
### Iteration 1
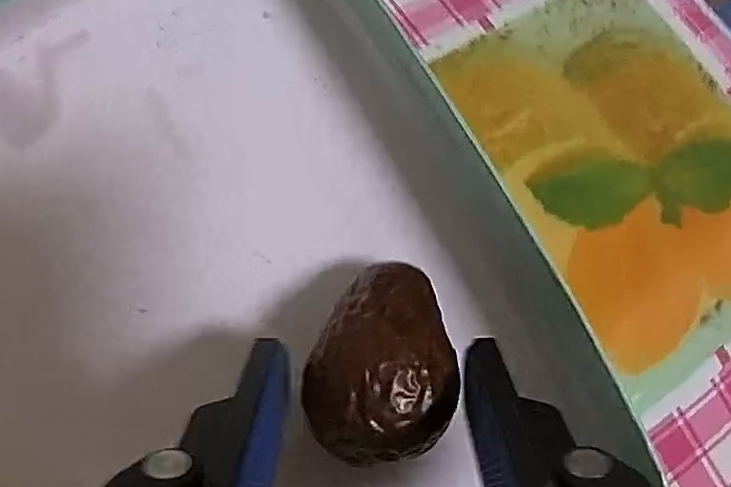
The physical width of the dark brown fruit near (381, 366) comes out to 3.2 cm.

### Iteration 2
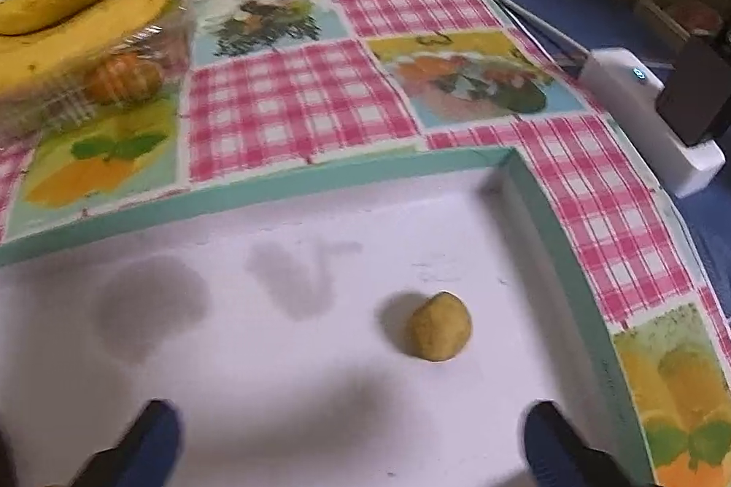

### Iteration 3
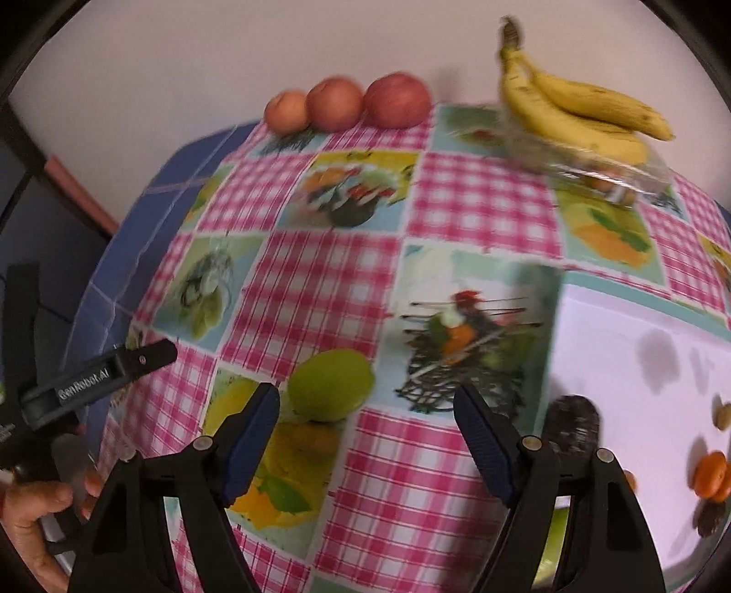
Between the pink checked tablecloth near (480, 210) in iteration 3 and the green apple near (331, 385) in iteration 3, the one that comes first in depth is the green apple.
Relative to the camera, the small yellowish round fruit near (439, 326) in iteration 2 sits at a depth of 15.7 cm.
